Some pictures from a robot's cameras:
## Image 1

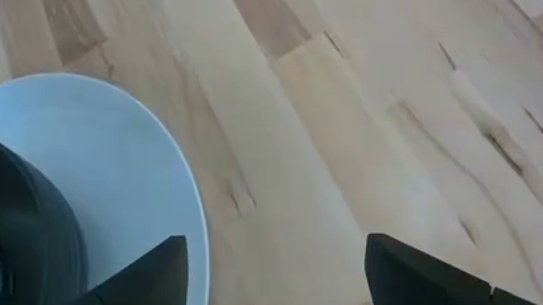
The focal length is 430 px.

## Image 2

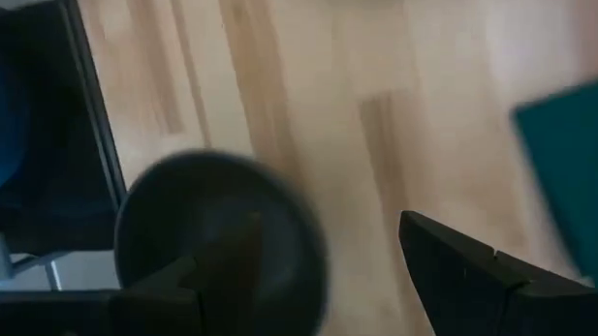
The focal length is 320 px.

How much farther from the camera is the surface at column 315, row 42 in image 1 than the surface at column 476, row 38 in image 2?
2.7 inches

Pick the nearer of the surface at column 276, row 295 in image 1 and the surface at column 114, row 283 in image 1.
The surface at column 114, row 283 in image 1

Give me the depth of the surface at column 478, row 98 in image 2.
7.9 inches

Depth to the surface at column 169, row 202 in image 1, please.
9.8 inches

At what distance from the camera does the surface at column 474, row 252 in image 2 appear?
2.9 inches

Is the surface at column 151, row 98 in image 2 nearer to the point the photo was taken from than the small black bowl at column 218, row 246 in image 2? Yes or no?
No

